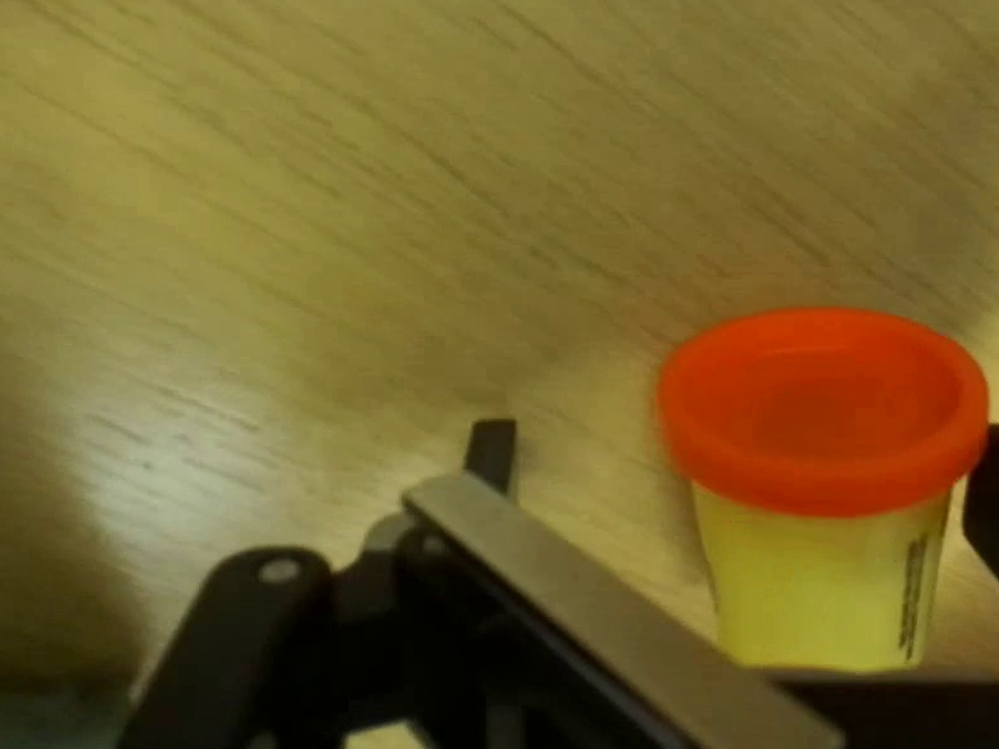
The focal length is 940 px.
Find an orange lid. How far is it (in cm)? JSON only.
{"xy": [821, 400], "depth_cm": 14.9}
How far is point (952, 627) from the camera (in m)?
0.206
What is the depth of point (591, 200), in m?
0.157
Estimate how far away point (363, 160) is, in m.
0.146
